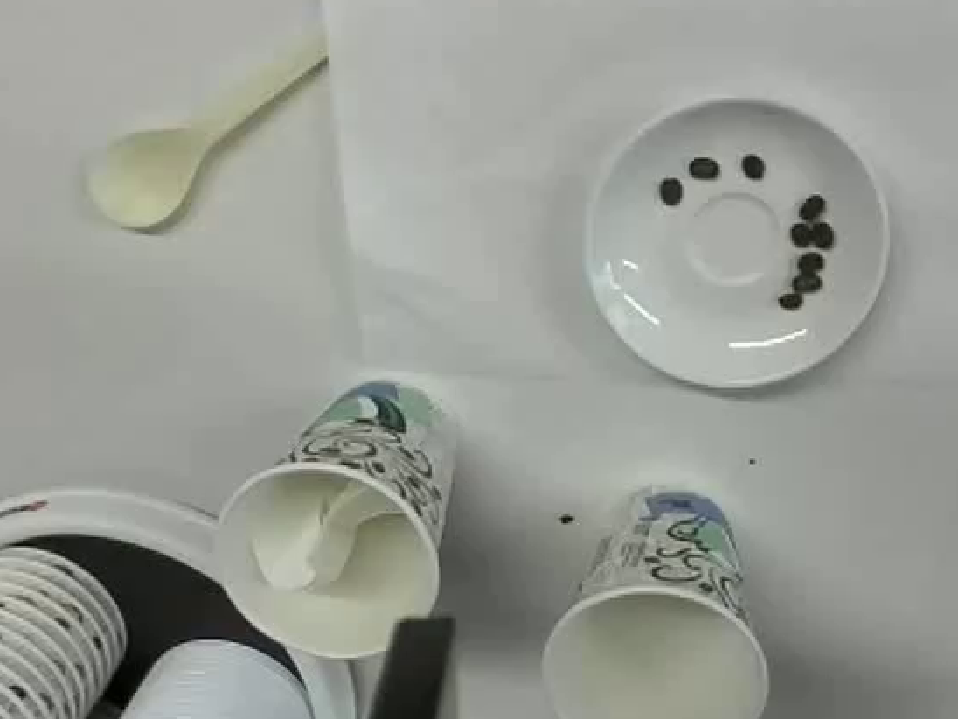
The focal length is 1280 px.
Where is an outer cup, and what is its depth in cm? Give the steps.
Pixel: (380, 438)
Edges: (253, 623), (455, 437)
Apparent size = √((455 − 253)² + (623 − 437)²) = 275 px
True size ≈ 11.8 cm
Distance from the camera = focal length × true size ÷ apparent size = 1280 × 11.8 ÷ 275 = 54.9 cm
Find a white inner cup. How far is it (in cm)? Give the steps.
Pixel: (659, 677)
Edges: (544, 677), (768, 677)
Apparent size = 768 − 544 = 224 px
True size ≈ 9.0 cm
Distance from the camera = focal length × true size ÷ apparent size = 1280 × 9.0 ÷ 224 = 51.4 cm
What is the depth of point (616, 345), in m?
0.557
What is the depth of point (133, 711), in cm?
61.7
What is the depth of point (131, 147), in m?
0.537
